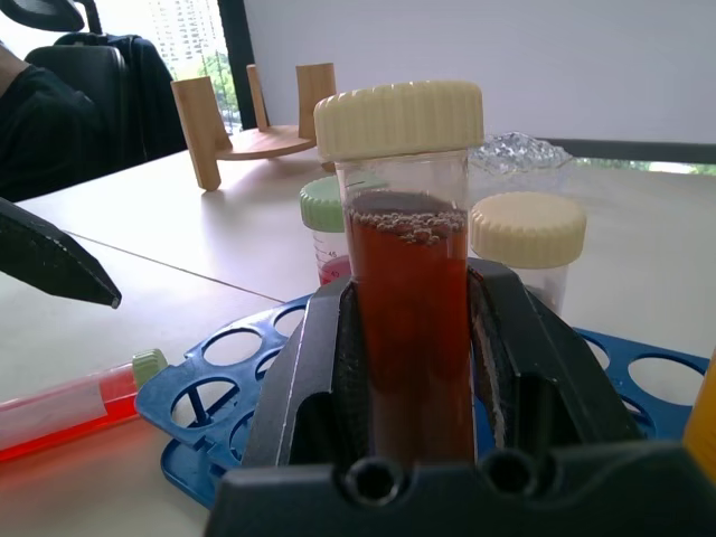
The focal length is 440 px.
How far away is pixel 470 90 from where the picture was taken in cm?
7.5

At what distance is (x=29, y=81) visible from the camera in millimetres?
982

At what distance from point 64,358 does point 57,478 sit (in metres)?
0.093

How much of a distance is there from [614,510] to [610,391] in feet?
0.069

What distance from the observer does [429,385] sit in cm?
8.9

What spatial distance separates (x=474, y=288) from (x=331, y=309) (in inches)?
1.11

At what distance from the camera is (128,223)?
47.4 cm

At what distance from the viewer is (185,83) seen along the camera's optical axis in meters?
0.547

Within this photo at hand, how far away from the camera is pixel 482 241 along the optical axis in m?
0.147

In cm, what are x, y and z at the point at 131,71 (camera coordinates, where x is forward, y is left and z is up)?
(111.6, 56.3, 50.4)

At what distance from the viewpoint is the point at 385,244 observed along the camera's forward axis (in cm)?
8.1

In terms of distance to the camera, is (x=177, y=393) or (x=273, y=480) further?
(x=177, y=393)

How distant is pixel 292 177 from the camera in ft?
1.938

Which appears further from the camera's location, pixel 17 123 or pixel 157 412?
pixel 17 123

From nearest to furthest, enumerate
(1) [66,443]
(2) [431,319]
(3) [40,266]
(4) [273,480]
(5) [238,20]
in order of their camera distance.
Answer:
(4) [273,480]
(2) [431,319]
(3) [40,266]
(1) [66,443]
(5) [238,20]

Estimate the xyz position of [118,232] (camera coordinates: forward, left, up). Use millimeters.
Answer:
(451, 241, 37)

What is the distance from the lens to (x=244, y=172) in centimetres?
61.2

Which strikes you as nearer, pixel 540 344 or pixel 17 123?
pixel 540 344

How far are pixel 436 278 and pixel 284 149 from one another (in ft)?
1.744

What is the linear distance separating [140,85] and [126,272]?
97.6cm

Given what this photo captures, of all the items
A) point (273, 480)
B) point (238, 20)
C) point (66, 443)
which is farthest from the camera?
point (238, 20)

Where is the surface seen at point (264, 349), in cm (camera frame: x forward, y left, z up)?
(19.6, 3.9, -3.6)

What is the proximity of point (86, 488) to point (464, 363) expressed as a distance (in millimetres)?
178
